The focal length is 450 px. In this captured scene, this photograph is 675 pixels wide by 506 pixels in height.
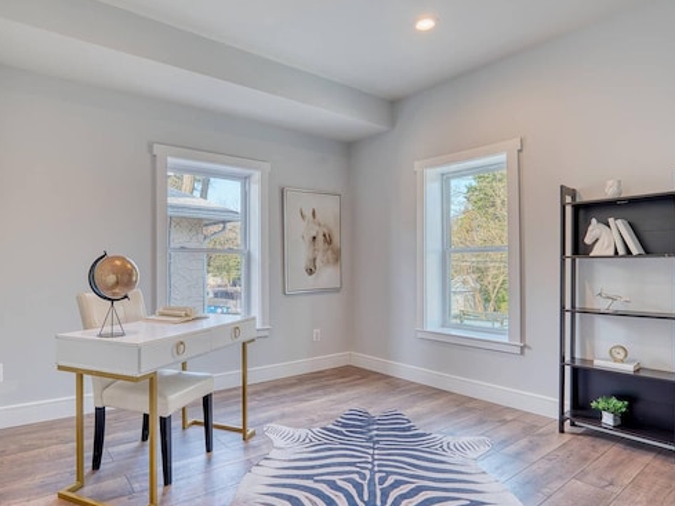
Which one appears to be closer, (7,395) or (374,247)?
(7,395)

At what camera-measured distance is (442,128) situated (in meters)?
4.12

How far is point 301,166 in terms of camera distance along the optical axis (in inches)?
180

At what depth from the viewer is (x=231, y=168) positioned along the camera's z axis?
4.06 meters

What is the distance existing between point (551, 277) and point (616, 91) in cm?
131

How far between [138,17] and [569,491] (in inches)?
145

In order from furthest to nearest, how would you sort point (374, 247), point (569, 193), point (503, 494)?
point (374, 247), point (569, 193), point (503, 494)

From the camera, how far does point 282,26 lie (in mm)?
3114

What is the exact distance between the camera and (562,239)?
3.15 m

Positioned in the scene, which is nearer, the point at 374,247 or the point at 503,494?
the point at 503,494

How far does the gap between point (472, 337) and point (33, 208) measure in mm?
3551

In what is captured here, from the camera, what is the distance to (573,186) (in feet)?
10.9

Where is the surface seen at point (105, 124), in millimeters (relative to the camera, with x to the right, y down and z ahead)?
(-1779, -983, 3301)

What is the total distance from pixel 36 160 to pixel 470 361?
12.2ft

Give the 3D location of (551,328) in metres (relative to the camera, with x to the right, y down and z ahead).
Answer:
(1.56, 0.56, 3.42)

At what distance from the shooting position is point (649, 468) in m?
2.59

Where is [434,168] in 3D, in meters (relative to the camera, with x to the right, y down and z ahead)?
(0.87, -0.77, 4.20)

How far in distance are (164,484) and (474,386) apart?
263 cm

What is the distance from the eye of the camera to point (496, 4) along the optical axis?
292 cm

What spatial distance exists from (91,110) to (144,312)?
1.64 meters

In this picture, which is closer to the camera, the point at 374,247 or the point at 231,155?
the point at 231,155

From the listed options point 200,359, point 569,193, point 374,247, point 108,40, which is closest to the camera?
point 108,40

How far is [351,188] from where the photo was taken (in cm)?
500
